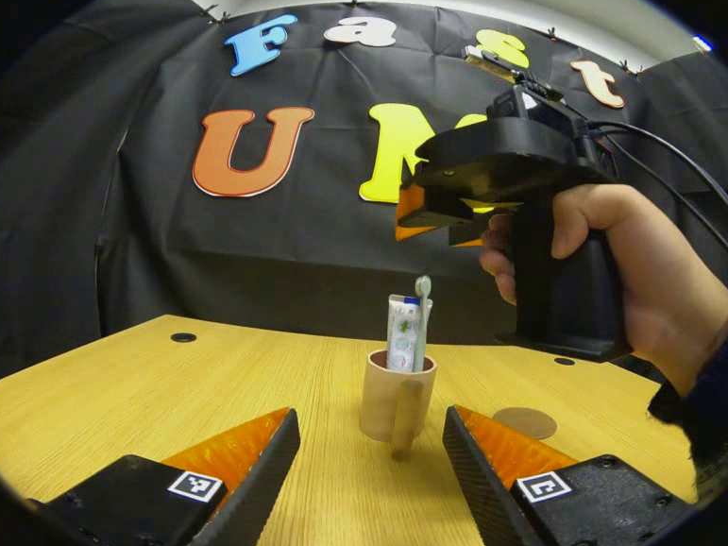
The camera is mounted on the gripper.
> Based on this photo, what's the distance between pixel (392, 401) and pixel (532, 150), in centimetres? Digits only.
25.3
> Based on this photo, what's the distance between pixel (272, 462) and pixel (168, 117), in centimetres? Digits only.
87.8
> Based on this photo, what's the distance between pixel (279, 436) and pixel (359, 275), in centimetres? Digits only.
52.9
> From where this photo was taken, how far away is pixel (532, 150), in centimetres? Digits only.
10.6
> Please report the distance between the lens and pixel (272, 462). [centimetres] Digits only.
9.6
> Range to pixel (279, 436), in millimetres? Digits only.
112
